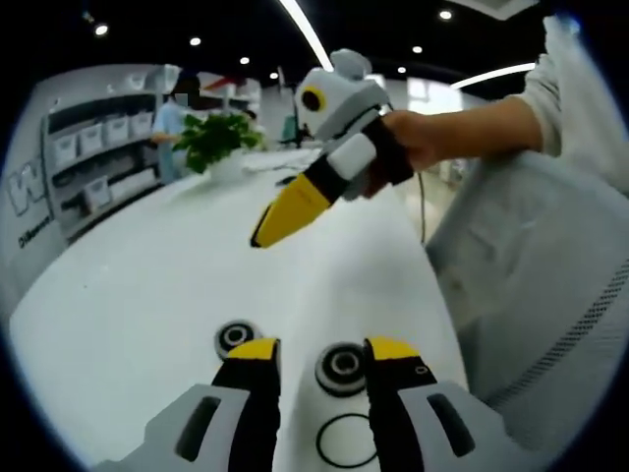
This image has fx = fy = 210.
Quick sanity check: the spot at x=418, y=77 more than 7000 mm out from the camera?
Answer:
no
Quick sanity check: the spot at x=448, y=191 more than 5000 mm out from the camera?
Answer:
no
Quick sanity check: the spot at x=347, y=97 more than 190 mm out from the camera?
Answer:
no
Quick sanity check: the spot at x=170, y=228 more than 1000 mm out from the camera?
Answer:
no
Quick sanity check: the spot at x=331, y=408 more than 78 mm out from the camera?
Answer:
yes
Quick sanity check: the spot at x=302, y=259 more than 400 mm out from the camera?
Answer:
no
